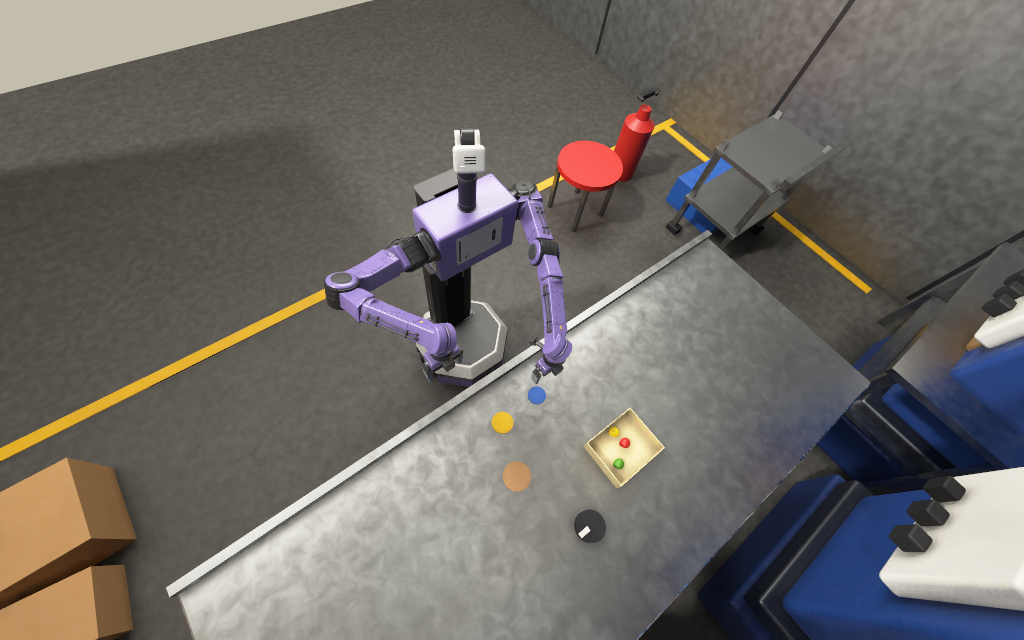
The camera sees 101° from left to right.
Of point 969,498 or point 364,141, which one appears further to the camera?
point 364,141

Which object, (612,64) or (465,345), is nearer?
(465,345)

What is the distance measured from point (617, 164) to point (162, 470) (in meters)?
3.151

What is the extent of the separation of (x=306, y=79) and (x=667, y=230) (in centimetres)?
332.0

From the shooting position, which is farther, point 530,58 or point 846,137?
point 530,58

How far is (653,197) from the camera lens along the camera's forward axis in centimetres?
338.2

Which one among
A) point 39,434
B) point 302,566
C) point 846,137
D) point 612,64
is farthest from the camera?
point 612,64

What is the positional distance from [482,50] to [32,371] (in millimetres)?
4144

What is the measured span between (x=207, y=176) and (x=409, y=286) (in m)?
1.760

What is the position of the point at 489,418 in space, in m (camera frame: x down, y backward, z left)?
(0.364, -1.560, 0.083)

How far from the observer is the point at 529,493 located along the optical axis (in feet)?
4.759

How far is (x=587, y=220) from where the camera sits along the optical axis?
10.501 feet

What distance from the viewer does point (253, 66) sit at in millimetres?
3690

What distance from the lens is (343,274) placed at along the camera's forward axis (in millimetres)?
1195

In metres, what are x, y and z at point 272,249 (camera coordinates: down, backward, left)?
(-0.470, -2.820, 1.598)

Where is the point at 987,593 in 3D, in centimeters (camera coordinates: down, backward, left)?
(68.3, -105.6, -118.8)

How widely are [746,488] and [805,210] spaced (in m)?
2.748

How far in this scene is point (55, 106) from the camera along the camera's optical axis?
10.663ft

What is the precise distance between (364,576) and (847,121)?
3751 millimetres

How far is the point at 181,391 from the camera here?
91.76 inches

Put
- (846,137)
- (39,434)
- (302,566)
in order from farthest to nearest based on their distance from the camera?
(846,137) → (39,434) → (302,566)

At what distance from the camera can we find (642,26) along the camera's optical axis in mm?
3654

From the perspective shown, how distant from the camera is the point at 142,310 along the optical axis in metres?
2.533
